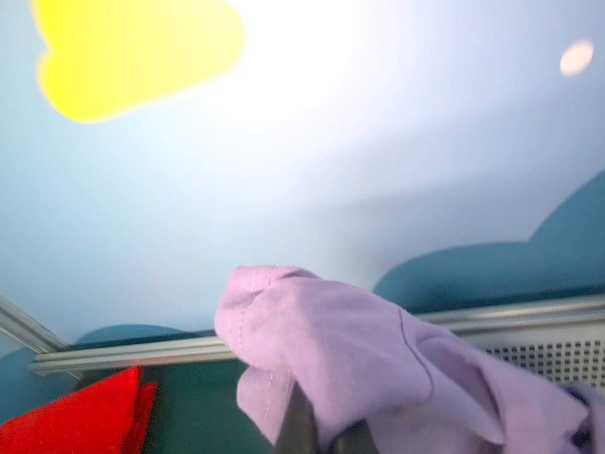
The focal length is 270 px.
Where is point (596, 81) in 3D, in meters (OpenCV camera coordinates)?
(0.277, -0.127, 0.232)

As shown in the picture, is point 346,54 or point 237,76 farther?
point 237,76

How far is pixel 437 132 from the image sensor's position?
0.918 ft

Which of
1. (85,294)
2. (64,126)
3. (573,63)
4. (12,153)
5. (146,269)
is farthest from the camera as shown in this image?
(85,294)

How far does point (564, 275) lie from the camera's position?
14.78 inches

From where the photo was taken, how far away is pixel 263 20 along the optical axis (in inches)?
9.38

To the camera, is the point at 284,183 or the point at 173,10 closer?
the point at 173,10

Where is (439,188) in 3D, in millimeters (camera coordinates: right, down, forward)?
(169, -44, 321)

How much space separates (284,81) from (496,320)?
39.7cm

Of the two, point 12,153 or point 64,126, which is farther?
point 12,153

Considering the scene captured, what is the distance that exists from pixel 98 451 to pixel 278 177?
52.5cm

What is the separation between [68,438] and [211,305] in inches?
11.98

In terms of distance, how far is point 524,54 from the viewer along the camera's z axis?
227 millimetres

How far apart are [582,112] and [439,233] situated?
0.18 metres

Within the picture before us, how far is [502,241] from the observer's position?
1.166ft

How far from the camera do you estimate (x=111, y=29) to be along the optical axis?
0.851 ft

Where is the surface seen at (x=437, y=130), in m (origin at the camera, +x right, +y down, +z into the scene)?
(0.146, -0.098, 0.278)

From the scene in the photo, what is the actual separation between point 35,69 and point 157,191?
162 millimetres

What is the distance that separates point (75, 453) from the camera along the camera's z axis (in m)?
0.48

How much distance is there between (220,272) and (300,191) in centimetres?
21.5

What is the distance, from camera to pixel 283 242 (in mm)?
408

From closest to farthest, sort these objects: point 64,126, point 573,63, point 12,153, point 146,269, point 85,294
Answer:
point 573,63, point 64,126, point 12,153, point 146,269, point 85,294

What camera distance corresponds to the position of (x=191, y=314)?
558 millimetres
